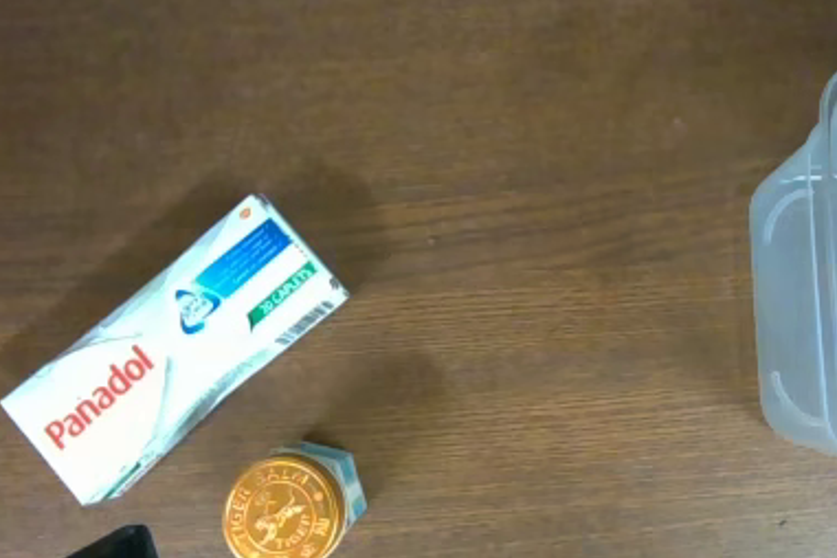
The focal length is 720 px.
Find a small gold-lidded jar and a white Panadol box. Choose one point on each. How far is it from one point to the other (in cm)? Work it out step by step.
Small gold-lidded jar: at (295, 506), depth ≈ 23.4 cm
White Panadol box: at (104, 409), depth ≈ 25.5 cm
Gap in the image plane ≈ 8.1 cm
Depth gap = 25.5 - 23.4 = 2.1 cm
Straight-line distance = √(gap in the image plane² + depth gap²) = √(8.1² + 2.1²) = 8.4 cm
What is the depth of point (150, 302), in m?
0.258
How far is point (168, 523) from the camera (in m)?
0.283
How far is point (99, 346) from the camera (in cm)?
25.7
